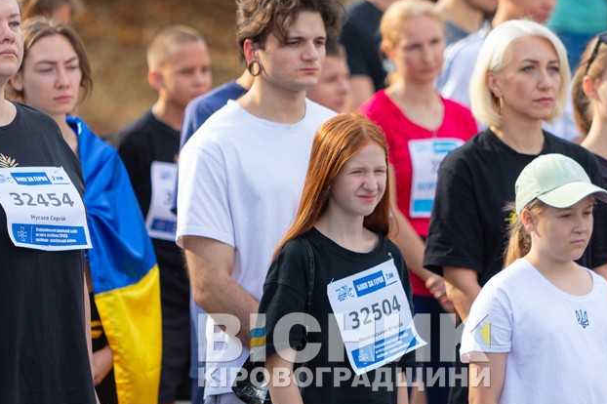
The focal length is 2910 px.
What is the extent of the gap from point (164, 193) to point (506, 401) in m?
4.06

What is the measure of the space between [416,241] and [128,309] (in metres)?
1.45

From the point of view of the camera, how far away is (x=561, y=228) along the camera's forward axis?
870cm

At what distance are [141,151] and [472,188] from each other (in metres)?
3.08

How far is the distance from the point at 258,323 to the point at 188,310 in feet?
13.2

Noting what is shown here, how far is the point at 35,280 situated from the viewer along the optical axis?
7995 mm

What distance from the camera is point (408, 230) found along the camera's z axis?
11151 millimetres

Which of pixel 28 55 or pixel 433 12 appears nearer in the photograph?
pixel 28 55

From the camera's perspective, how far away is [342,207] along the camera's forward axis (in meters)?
8.55

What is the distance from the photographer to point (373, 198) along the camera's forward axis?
8.48m

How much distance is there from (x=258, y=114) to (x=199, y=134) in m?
0.23

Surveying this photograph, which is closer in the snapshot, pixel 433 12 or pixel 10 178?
pixel 10 178

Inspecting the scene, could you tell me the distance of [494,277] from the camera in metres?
8.81

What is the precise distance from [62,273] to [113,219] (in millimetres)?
2044

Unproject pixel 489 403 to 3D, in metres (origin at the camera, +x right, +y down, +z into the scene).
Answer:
(0.55, 0.60, 8.60)

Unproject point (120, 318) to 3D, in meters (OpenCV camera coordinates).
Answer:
(-0.63, 0.40, 10.10)

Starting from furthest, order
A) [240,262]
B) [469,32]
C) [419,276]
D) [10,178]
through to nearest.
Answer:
[469,32], [419,276], [240,262], [10,178]

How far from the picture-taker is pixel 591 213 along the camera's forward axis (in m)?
9.04

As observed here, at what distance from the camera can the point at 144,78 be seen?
3003cm

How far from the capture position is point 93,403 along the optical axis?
8.39 metres

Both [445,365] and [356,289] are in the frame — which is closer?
[356,289]

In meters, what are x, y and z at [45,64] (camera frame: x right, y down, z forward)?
(-0.93, -0.49, 10.48)

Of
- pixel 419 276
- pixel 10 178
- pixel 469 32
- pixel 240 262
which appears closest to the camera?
pixel 10 178
